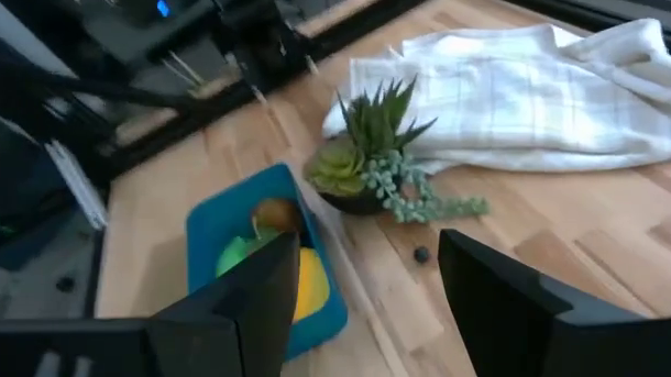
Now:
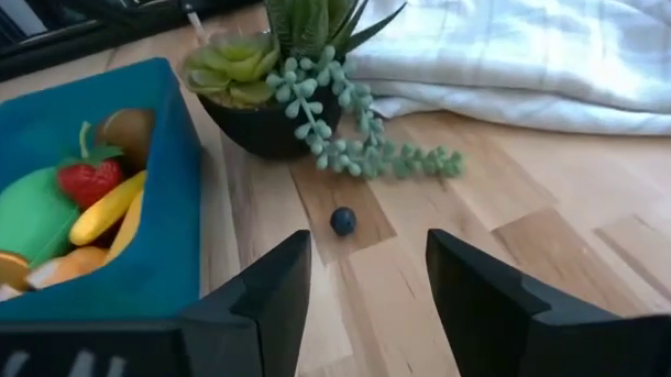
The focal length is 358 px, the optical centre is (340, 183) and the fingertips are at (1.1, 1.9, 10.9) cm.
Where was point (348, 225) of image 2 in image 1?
[425, 257]
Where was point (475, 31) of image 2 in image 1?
[484, 104]
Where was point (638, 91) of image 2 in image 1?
[597, 140]
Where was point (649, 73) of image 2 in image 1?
[606, 121]
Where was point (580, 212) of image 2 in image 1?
[565, 229]
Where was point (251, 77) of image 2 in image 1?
[350, 175]
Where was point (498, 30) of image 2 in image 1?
[499, 101]
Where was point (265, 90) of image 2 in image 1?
[360, 182]
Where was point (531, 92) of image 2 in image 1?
[527, 148]
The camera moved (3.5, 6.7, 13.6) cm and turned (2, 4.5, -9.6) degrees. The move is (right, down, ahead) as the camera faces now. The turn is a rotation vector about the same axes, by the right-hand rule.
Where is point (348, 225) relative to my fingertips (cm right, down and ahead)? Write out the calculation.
Match in image 1: (425, 257)
Lens distortion: small
Without the rotation = (425, 257) rotated by (-2, -4.5, 9.6) degrees = (382, 280)
Shift in y = 280 - 225 = 55 px
Pixels from centre = 280 - 183 = 97 px
Depth = (focal length * move down - pixels from centre * move ahead) / shift = (358 * 6.7 - 97 * 13.6) / 55 = (2398.6 - 1319.2) / 55 = 1079.4 / 55 = 19.6 cm
Right of the camera = (x - centre x) * depth / focal length = (348 - 340) * 19.6 / 358 = 0.4 cm
Down from the camera = (y - centre y) * depth / focal length = (225 - 183) * 19.6 / 358 = 2.3 cm
Offset = (right, down, depth) - fingertips = (0.4, 2.3, 19.6) - (1.1, 1.9, 10.9) = (-0.7, 0.4, 8.7) cm
Would the fingertips close on that exact spot? no
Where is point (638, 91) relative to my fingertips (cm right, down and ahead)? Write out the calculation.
Match in image 1: (597, 140)
Lens distortion: small
Without the rotation = (597, 140) rotated by (-2, -4.5, 9.6) degrees = (559, 193)
Shift in y = 193 - 91 = 102 px
Pixels from centre = 193 - 183 = 10 px
Depth = (focal length * move down - pixels from centre * move ahead) / shift = (358 * 6.7 - 10 * 13.6) / 102 = (2398.6 - 136) / 102 = 2262.6 / 102 = 22.2 cm
Right of the camera ~ 18.7 cm
Down from the camera ~ -5.8 cm
Offset = (right, down, depth) - fingertips = (18.7, -5.8, 22.2) - (1.1, 1.9, 10.9) = (17.6, -7.7, 11.3) cm
Would the fingertips close on that exact spot? no
